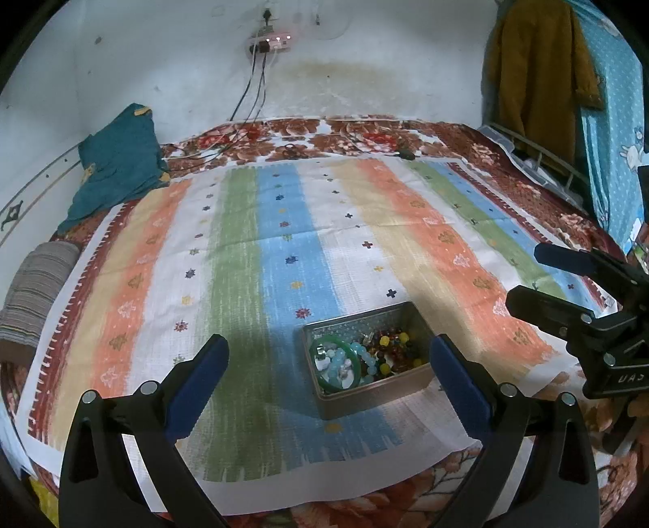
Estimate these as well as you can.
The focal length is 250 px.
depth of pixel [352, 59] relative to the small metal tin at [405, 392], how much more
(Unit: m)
0.542 m
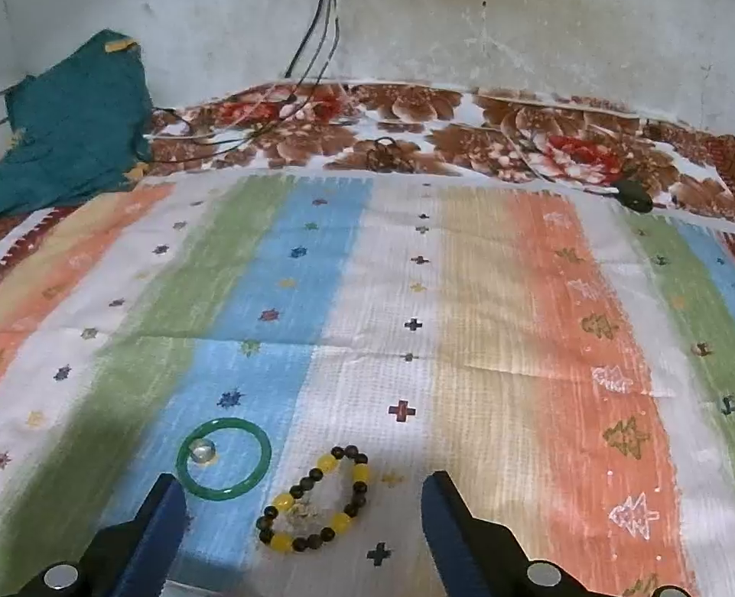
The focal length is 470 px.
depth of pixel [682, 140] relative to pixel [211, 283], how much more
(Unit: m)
0.287 m
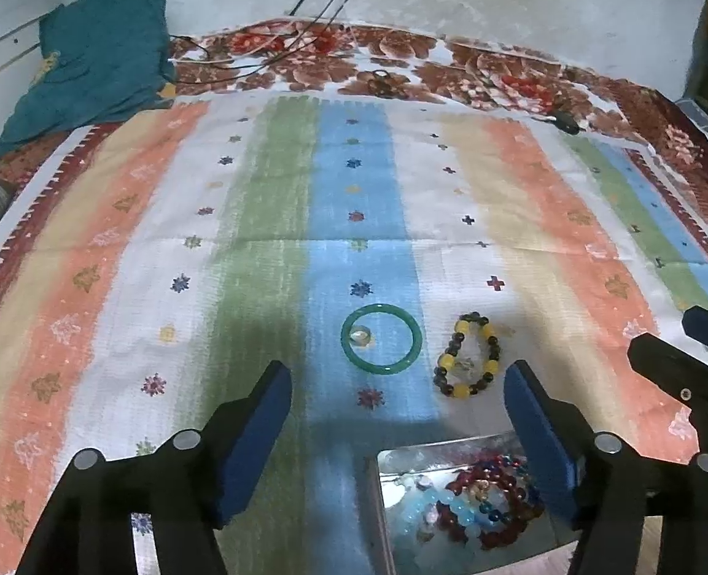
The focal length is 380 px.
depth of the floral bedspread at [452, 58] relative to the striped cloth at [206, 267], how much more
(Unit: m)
0.409 m
